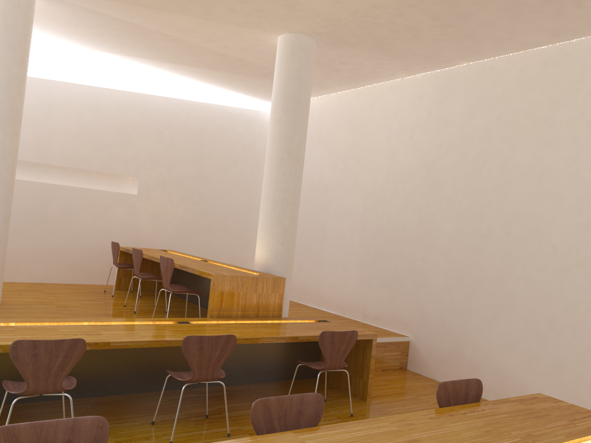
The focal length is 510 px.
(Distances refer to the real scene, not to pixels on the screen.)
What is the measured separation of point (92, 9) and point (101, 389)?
13.2ft

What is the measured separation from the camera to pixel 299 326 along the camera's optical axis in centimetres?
451

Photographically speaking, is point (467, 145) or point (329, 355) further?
point (467, 145)

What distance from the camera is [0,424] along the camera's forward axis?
129 inches

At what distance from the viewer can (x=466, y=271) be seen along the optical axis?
5341 mm

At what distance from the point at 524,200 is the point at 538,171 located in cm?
30

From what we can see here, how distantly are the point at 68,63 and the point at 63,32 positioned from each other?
3.17 ft

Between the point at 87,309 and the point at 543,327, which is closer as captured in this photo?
the point at 543,327

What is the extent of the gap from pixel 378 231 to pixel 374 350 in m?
2.24

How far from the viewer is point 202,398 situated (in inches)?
164

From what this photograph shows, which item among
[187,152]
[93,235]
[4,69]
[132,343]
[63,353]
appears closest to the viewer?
[63,353]

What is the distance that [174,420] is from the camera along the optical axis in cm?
366

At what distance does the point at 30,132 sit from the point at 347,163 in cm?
434

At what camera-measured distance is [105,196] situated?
7509 mm

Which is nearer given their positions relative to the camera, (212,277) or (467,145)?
(212,277)

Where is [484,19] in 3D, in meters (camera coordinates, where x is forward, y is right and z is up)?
(4.52, 1.67, 1.78)

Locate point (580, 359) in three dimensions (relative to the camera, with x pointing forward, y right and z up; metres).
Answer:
(4.30, 2.40, -1.16)

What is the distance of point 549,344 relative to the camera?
4.54 metres

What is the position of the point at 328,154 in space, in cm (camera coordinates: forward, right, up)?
(756, 49, 99)

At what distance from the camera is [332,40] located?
216 inches

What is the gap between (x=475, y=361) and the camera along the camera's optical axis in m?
5.14

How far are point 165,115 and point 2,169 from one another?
3177mm

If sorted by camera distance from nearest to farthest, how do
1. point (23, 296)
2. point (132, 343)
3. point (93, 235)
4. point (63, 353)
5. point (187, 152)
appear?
point (63, 353) < point (132, 343) < point (23, 296) < point (93, 235) < point (187, 152)
